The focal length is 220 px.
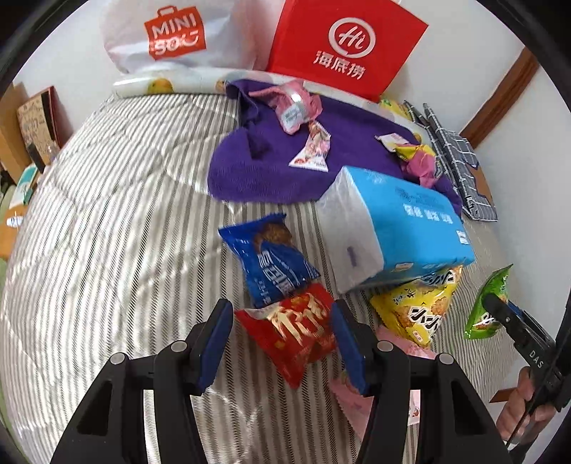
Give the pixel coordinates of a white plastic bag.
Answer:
(171, 36)

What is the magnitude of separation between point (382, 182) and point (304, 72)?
0.30 metres

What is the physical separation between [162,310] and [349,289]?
131mm

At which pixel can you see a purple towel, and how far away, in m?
[274,156], 0.216 m

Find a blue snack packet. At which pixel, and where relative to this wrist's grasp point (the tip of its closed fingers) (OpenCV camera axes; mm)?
[269, 257], offset (-7, -29, 16)

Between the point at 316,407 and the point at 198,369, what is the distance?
3.88 inches

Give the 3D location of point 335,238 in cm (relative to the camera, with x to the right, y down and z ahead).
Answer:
(4.3, -0.8, 17.1)

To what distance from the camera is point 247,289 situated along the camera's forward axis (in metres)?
0.15

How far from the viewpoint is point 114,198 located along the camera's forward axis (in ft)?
0.49

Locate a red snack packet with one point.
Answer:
(296, 331)

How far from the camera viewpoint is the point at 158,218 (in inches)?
6.06

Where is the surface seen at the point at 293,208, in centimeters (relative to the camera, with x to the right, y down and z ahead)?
(1.0, -3.5, 19.3)

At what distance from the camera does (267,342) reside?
109 millimetres

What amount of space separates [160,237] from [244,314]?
0.290 ft

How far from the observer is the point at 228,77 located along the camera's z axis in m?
0.24

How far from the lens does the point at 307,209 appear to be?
0.645 feet

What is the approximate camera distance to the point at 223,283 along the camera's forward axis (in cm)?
14.6

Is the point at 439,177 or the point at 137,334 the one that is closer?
the point at 137,334

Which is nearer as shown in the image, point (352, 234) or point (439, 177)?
point (352, 234)

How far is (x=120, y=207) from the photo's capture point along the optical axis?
148mm

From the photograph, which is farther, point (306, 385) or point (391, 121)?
point (391, 121)
